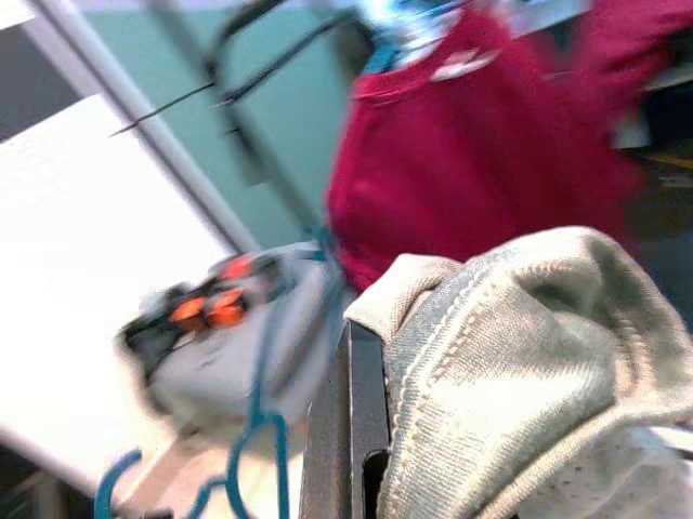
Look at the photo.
Looking through the camera, the pale grey-white garment at (520, 357) is about 69 mm away.
Measured from the camera, the surface at (290, 316) sits behind the surface at (405, 407) by 766 mm.
Measured from the camera, the surface at (604, 249) is 85 mm away.
By my estimate, the surface at (332, 398) is 74 mm from the camera.
Of the surface at (484, 340) and the surface at (604, 324), the more distant from the viewpoint is the surface at (604, 324).
From the lens, the surface at (513, 353) is about 69 mm away.
The pale grey-white garment at (520, 357) and the surface at (405, 407) are 20 mm apart.
